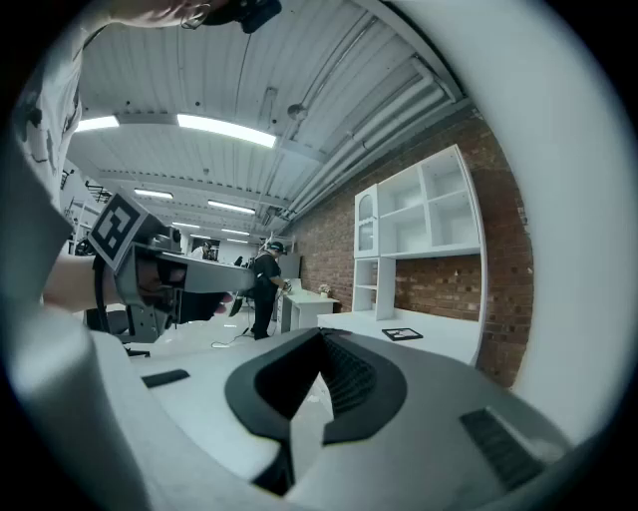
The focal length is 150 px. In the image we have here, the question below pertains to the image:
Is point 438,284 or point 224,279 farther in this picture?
point 438,284

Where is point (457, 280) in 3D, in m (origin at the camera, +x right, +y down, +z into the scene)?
(0.992, 0.210, 0.841)

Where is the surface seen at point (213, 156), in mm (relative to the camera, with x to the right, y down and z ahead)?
(-1878, -1713, 2110)

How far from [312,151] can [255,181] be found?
1.58 meters

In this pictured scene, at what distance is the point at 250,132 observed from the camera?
1.34 metres

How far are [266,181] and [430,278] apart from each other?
10.668ft

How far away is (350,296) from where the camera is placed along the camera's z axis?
1840 millimetres

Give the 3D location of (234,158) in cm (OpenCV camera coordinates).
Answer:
(-148.8, -166.1, 222.1)

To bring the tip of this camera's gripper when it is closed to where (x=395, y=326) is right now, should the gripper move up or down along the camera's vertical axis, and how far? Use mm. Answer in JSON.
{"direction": "down", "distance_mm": 473}

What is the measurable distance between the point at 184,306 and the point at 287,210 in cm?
358.4

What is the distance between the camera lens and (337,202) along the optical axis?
7.856ft

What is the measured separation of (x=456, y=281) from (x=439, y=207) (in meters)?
0.55

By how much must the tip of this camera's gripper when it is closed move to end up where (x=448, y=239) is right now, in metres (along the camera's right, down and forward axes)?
(0.906, -0.140, 0.745)

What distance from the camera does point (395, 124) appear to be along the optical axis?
109.5 centimetres

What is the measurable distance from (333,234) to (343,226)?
0.26 m

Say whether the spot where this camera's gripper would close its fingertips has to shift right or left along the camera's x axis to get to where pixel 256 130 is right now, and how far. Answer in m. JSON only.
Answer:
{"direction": "left", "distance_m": 0.672}

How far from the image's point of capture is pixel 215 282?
131mm

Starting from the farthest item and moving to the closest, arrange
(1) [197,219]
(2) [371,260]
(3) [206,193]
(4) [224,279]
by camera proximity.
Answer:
(1) [197,219], (3) [206,193], (2) [371,260], (4) [224,279]

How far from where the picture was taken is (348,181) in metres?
2.20

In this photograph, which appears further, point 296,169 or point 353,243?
point 296,169

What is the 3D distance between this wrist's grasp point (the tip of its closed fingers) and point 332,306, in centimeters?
193.7

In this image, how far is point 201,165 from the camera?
229.7 centimetres

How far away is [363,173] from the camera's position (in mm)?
1901

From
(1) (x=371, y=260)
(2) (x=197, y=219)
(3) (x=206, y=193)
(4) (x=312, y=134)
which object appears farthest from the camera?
(2) (x=197, y=219)

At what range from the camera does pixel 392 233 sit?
4.103 ft

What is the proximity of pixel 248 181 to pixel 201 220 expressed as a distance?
271.9 centimetres
